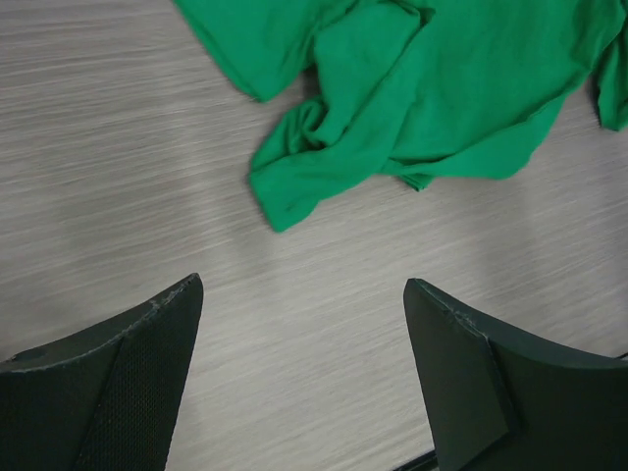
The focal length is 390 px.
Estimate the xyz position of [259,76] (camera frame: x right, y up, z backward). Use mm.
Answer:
(-47, 136, -322)

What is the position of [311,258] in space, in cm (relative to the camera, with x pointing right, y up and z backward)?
(-0.3, -1.9, -34.5)

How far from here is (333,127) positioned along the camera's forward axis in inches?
11.92

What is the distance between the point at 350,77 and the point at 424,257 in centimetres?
18.2

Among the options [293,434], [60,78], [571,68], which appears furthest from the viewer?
[571,68]

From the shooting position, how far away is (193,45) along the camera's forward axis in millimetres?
310

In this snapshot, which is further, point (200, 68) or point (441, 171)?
point (441, 171)

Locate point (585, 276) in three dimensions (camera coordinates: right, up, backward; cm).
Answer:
(31.6, -4.5, -44.5)

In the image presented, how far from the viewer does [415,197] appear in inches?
14.75

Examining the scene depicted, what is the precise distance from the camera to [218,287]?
1.054ft

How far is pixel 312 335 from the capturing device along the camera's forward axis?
347 millimetres

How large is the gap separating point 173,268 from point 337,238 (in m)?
0.143

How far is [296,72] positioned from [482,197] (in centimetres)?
22.5

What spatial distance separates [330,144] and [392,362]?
0.707ft

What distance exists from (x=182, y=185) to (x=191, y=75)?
0.090 meters

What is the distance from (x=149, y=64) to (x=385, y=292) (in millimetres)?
281

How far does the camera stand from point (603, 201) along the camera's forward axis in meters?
0.451

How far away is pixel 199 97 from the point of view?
0.313 metres

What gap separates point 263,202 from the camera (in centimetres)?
31.9

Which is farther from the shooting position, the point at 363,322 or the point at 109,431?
the point at 363,322

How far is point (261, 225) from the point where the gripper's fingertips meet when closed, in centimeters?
18.9

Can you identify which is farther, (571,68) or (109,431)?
(571,68)

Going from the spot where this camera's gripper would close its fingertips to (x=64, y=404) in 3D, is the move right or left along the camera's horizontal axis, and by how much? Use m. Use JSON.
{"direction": "left", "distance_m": 0.038}

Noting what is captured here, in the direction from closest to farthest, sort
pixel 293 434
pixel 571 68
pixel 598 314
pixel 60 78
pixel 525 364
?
pixel 525 364 → pixel 60 78 → pixel 293 434 → pixel 571 68 → pixel 598 314

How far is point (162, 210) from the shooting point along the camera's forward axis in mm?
307

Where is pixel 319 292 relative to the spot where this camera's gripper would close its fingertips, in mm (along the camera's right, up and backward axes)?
(7, -31, -199)

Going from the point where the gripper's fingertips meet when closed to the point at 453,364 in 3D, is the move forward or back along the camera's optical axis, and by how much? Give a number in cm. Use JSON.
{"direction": "back", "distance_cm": 5.0}
